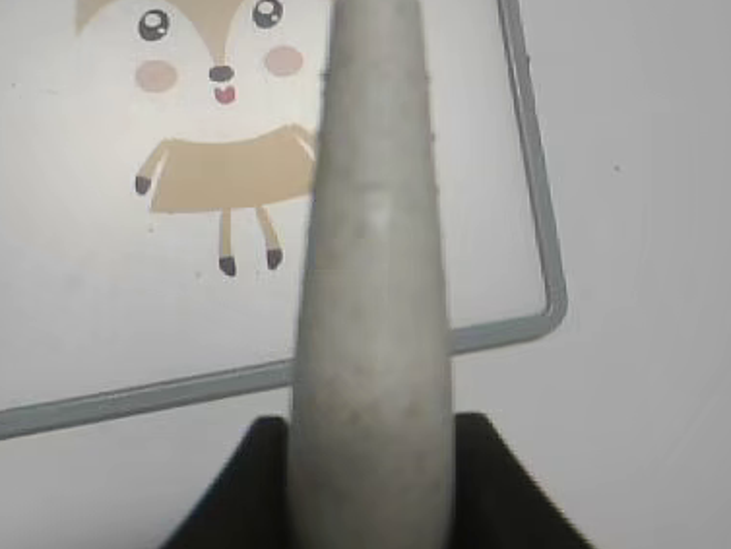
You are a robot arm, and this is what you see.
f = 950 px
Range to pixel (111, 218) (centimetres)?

32

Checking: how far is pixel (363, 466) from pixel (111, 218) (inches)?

10

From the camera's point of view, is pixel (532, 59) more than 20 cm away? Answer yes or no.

Yes.

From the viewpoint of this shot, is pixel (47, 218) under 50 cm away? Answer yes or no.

Yes.

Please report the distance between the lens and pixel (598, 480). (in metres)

0.35

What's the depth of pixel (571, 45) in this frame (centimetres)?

35

